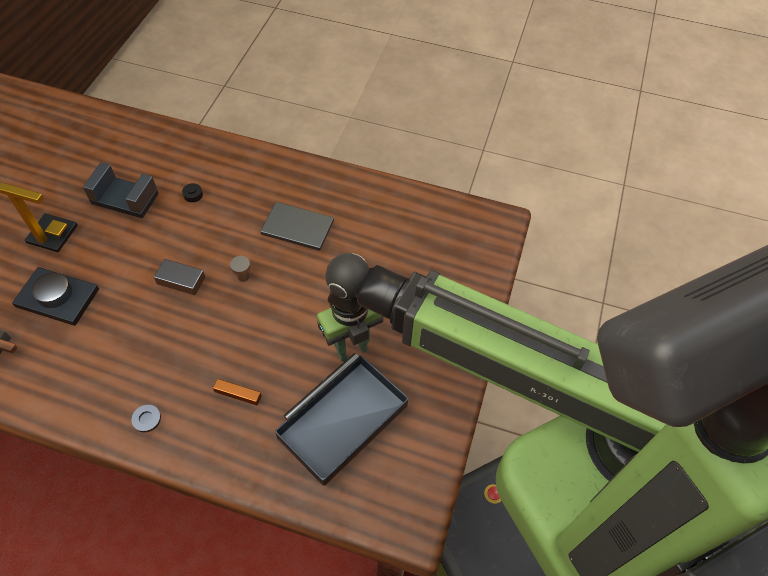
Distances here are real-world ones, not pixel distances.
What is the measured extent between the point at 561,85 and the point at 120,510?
7.597 feet

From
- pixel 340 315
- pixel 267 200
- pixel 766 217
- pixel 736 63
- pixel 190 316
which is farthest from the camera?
pixel 736 63

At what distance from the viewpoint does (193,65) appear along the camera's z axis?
9.721ft

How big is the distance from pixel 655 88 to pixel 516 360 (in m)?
2.36

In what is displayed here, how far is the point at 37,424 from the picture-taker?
129.8 cm

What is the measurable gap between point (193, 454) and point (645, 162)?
84.29 inches

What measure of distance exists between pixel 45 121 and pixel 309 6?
1788 mm

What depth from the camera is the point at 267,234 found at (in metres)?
1.54

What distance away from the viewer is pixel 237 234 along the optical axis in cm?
154.5

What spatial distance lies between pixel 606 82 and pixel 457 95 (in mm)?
645

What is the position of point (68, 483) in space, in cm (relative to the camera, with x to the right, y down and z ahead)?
(-89.6, 55.5, 198.8)

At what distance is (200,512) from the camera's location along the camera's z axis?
76.91 inches

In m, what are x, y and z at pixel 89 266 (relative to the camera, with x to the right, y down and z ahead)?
(-0.627, -0.046, 1.490)

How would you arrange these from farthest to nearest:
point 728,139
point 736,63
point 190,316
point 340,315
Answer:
point 736,63
point 728,139
point 190,316
point 340,315

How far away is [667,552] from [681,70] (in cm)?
277.6

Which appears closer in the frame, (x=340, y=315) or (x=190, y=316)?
(x=340, y=315)

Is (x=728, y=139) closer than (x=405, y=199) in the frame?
No

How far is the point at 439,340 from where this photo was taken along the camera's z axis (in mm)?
1064

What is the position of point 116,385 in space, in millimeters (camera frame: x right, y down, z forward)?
(-513, 187, 1344)

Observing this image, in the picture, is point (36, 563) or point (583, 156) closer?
point (36, 563)

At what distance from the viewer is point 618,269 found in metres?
2.45

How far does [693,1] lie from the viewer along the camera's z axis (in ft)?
10.78

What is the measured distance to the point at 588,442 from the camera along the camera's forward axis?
1.11m
